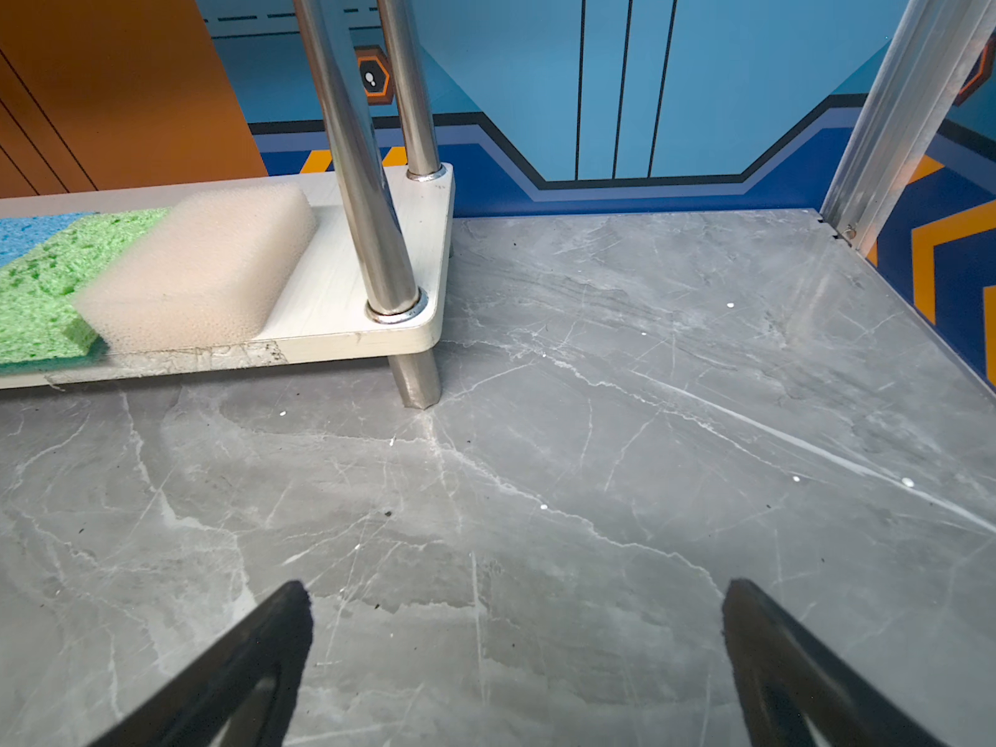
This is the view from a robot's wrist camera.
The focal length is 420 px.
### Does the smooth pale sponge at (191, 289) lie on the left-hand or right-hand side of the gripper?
left

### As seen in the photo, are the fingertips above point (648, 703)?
yes

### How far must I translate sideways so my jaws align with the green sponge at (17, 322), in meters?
left 0.217 meters

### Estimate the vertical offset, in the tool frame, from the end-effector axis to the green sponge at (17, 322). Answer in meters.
up 0.019 meters

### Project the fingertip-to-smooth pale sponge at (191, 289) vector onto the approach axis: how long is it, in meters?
about 0.117 meters

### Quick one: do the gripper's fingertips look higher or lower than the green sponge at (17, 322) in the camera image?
lower

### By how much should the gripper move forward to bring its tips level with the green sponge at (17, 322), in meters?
about 0.112 meters

